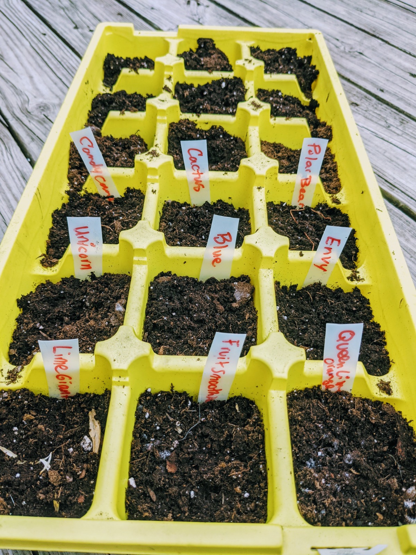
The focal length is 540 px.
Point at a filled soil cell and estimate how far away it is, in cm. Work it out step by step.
Location: (197, 461)
Endpoints: (131, 448), (266, 473)
Span in pixels = sqrt((266 - 131)**2 + (473 - 448)**2) = 137 px
Real span ~ 7.4 cm
Depth = focal length * real span / span in pixels = 540 * 7.4 / 137 = 29.2 cm
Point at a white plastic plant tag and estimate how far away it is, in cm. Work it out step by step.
Location: (221, 367)
Endpoints: (206, 402), (232, 333)
Span in pixels = sqrt((232 - 206)**2 + (402 - 333)**2) = 74 px
Real span ~ 4.1 cm
Depth = focal length * real span / span in pixels = 540 * 4.1 / 74 = 29.9 cm
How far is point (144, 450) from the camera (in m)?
0.298
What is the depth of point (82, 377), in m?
0.311
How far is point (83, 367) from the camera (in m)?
0.307
